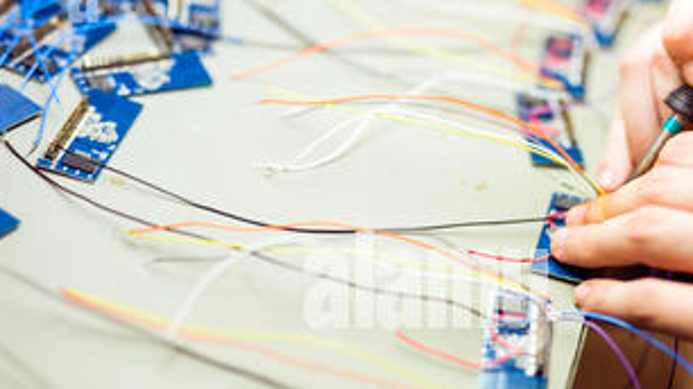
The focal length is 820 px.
How long is the wire at 243,218, measured along its longest visible side? Use centimetres.
Answer:
approx. 17.0 cm
What depth does the camera see the wire at 243,218 at? Use centimetres.
Answer:
approx. 26.1 cm
